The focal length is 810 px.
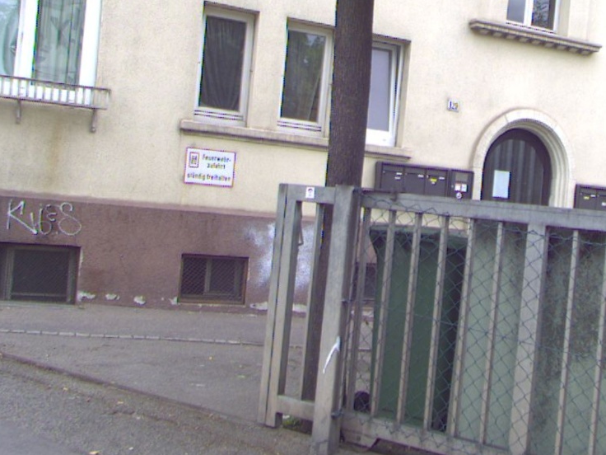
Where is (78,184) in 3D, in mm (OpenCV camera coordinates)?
(-2044, -388, 7783)

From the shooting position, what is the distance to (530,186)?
10903 millimetres

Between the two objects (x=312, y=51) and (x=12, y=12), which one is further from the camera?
(x=312, y=51)

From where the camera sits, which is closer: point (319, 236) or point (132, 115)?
point (319, 236)

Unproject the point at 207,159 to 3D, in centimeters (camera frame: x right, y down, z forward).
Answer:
(-91, -65, 813)

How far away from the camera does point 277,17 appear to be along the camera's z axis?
824 cm

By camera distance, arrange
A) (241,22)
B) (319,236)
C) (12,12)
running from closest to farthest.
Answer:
(319,236)
(12,12)
(241,22)

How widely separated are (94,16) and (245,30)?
4.75ft

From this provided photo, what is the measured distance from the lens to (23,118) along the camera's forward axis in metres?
7.59

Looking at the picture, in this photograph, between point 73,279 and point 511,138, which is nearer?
point 73,279

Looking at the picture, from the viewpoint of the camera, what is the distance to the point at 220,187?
820 centimetres

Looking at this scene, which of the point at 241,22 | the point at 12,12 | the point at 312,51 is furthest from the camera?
the point at 312,51

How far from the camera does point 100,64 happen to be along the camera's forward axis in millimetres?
7767

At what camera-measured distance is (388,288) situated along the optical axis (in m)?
3.78

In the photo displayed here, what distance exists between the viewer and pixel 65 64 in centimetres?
783

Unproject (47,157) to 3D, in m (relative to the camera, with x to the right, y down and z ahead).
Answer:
(-2.30, -0.61, 7.69)

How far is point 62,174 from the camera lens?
774 centimetres

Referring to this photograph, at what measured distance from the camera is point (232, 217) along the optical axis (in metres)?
8.17

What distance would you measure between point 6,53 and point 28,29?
0.95ft

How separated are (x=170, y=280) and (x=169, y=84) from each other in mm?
1813

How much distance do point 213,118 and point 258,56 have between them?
0.74m

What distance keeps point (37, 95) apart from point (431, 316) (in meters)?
4.92

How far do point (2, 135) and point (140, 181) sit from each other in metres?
1.24
